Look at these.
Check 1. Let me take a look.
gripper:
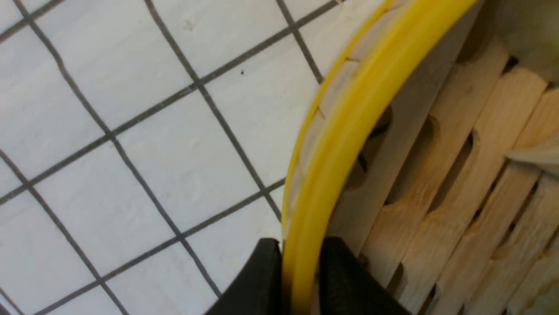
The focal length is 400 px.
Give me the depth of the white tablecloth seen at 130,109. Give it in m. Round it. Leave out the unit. 0.16
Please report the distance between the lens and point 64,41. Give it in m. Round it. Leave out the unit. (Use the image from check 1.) 0.15
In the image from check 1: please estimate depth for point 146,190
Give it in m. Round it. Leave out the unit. 0.16
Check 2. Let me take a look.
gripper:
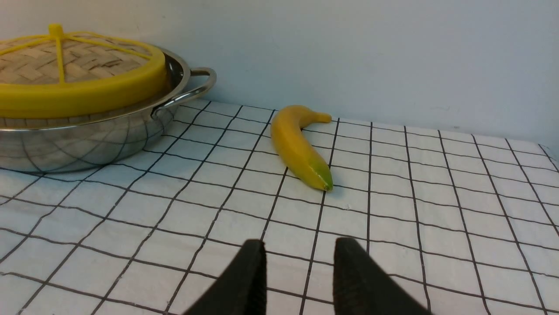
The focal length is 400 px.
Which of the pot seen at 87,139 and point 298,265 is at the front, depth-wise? point 298,265
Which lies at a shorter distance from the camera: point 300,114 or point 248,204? point 248,204
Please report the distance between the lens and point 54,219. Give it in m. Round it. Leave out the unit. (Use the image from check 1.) 0.17
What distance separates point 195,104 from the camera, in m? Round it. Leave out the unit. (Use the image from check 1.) 0.15
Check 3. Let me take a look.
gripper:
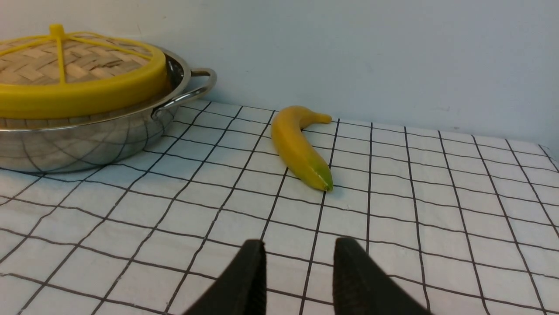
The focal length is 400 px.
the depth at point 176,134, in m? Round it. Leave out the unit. 0.53
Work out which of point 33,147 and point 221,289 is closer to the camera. point 221,289
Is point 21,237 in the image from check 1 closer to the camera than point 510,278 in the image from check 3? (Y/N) Y
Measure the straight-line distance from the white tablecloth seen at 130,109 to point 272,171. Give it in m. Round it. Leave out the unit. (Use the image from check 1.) 0.06
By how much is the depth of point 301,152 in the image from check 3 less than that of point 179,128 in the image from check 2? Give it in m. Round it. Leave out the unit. 0.09
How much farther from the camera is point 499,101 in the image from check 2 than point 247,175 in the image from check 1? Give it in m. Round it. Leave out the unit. 0.39
